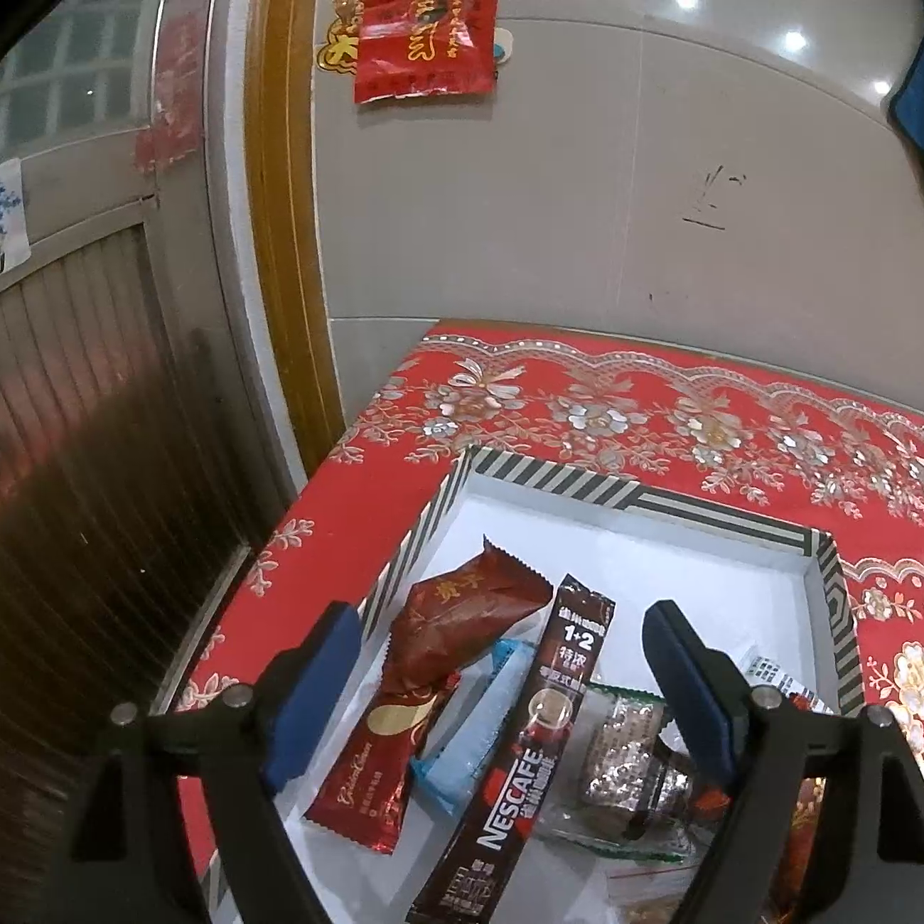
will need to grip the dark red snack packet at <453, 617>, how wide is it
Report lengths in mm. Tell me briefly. About 38mm across.
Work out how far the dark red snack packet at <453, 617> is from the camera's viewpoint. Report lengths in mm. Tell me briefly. 164mm.
